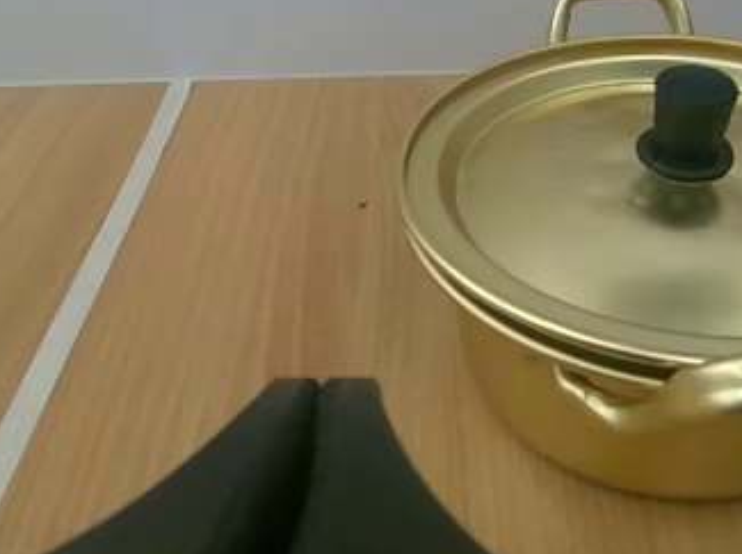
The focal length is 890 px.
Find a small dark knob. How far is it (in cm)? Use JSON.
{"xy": [683, 149], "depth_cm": 25.0}
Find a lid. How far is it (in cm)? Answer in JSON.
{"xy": [642, 206], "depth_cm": 24.4}
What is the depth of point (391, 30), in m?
0.46
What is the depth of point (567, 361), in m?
0.21
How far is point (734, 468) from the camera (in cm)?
23.2
